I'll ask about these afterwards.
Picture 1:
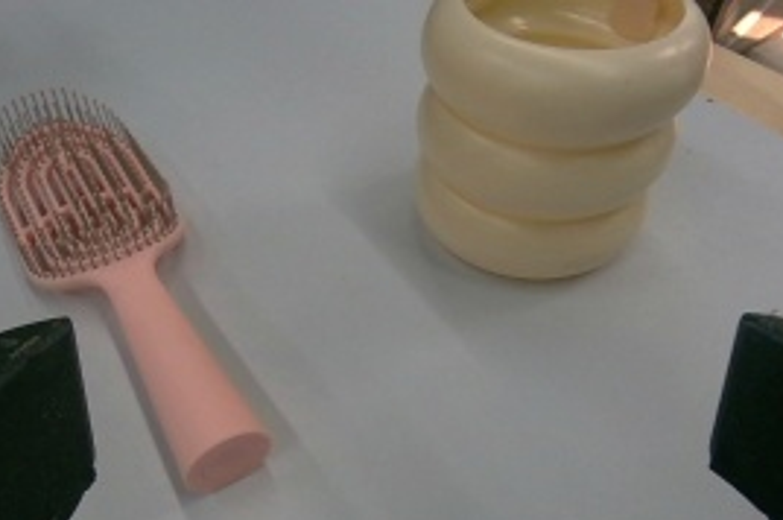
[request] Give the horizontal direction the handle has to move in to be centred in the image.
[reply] right
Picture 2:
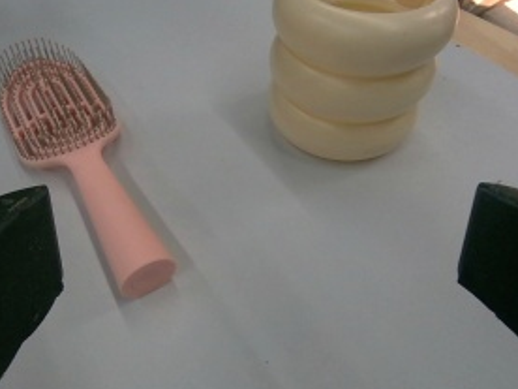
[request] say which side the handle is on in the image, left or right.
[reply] left
